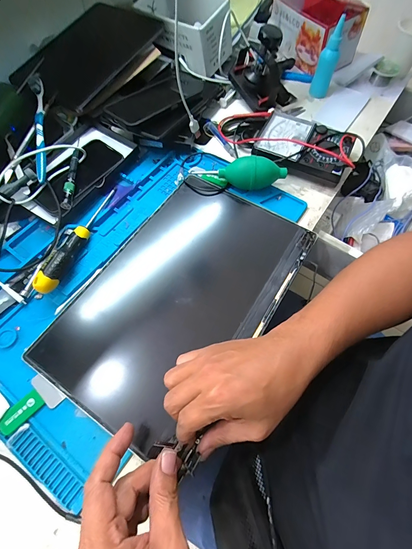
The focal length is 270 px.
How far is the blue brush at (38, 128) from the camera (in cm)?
42.4
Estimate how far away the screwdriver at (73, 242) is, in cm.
38.6
